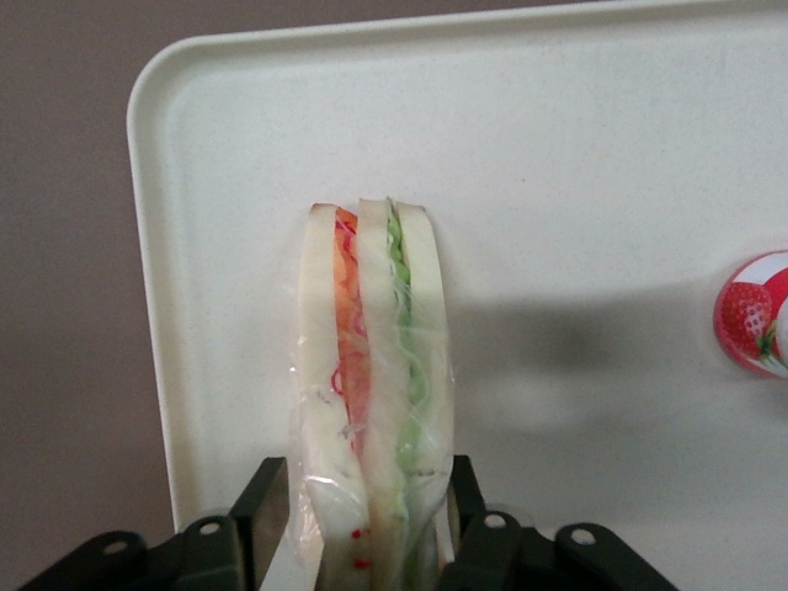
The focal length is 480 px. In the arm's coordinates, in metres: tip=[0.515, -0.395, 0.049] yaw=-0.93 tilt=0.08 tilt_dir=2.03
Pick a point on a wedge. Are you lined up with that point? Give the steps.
Wedge: at (374, 406)
Where the gripper would land: (362, 455)
Gap right in the image: about 0.008 m
Gap up in the image: about 0.028 m
Image right, in the arm's axes = (cos(yaw), sin(yaw)) = (cos(-0.93), sin(-0.93)) = (0.598, -0.802)
Image up, in the arm's axes = (-sin(yaw), cos(yaw)) = (0.802, 0.598)
Move = gap right * image right + gap up * image up = 0.008 * (0.598, -0.802) + 0.028 * (0.802, 0.598) = (0.027, 0.010) m
Target = tip + move = (0.515, -0.395) + (0.027, 0.010) = (0.542, -0.385) m
Length of the move = sqrt(0.027^2 + 0.010^2) = 0.029 m
Lined up (within 0.02 m)? 0.029 >= 0.02, so no
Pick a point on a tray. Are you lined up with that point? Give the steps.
Tray: at (591, 160)
Where the gripper would land: (362, 455)
Gap right in the image: about 0.086 m
Gap up in the image: about 0.102 m
Image right, in the arm's axes = (cos(yaw), sin(yaw)) = (cos(-0.93), sin(-0.93)) = (0.598, -0.802)
Image up, in the arm's axes = (-sin(yaw), cos(yaw)) = (0.802, 0.598)
Move = gap right * image right + gap up * image up = 0.086 * (0.598, -0.802) + 0.102 * (0.802, 0.598) = (0.133, -0.008) m
Target = tip + move = (0.515, -0.395) + (0.133, -0.008) = (0.648, -0.403) m
Length of the move = sqrt(0.133^2 + (-0.008)^2) = 0.133 m
Lined up (within 0.02 m)? 0.133 >= 0.02, so no
